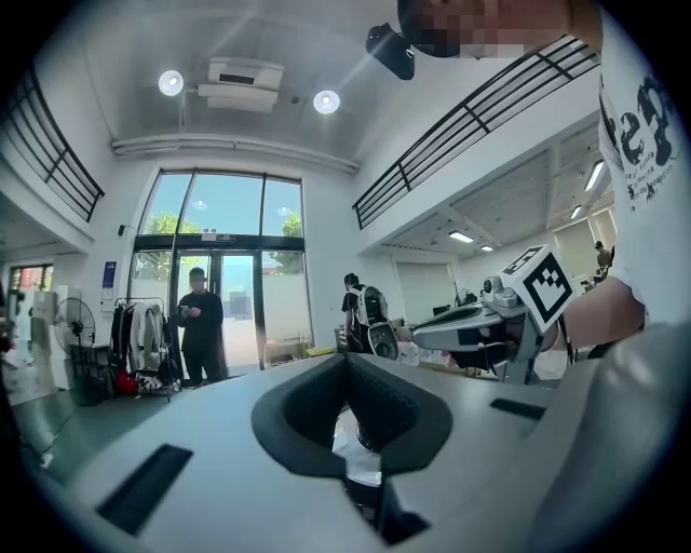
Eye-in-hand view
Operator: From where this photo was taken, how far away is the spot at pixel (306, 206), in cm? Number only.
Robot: 419.1
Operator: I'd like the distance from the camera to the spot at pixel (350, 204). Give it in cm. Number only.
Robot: 491.4
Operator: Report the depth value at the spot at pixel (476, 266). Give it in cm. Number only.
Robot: 638.5
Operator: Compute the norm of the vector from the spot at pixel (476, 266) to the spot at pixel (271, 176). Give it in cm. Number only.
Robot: 891.7
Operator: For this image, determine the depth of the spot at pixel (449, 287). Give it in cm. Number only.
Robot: 677.0
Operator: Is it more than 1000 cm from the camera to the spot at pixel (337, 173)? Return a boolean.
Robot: False
